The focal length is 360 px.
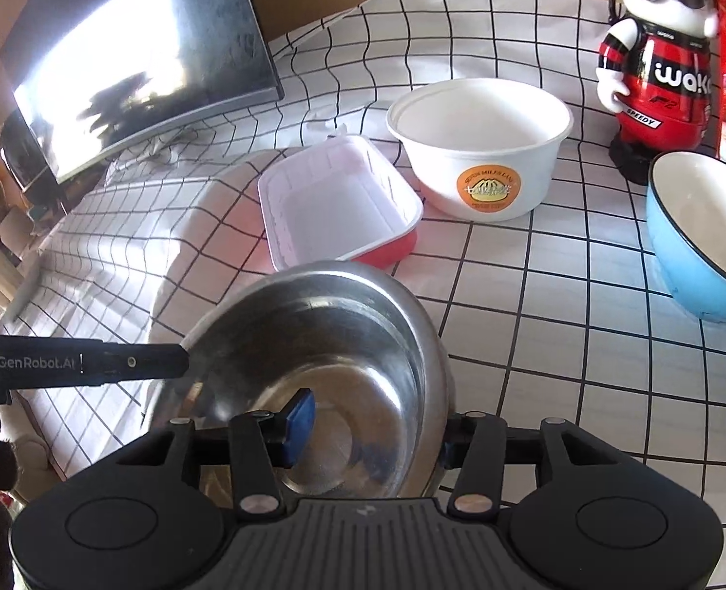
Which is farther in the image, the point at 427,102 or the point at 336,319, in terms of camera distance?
the point at 427,102

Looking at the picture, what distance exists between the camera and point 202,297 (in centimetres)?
30.6

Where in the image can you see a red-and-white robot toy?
[659, 70]

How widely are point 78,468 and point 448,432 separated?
349mm

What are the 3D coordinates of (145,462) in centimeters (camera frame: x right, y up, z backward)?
(-5.0, -3.8, -6.6)

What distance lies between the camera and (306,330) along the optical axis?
0.173 m

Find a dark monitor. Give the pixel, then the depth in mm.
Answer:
(137,70), 361 mm

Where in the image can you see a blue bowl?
[702, 246]

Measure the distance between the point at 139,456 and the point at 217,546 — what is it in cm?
3.8

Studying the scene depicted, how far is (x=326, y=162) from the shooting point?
1.190ft

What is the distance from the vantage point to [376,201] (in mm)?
329

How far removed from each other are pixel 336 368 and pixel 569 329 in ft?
0.492

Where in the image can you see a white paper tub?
(478,143)

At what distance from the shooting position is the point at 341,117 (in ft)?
1.282

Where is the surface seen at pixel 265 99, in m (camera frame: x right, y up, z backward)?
(-0.106, 0.214, -0.346)

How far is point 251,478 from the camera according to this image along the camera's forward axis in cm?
6.2

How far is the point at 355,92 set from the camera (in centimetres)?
38.2

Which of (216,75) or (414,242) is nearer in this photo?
(414,242)

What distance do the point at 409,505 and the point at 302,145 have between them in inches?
17.16

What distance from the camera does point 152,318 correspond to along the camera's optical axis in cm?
28.7

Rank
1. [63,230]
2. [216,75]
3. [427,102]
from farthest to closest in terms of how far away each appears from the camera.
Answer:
1. [63,230]
2. [216,75]
3. [427,102]
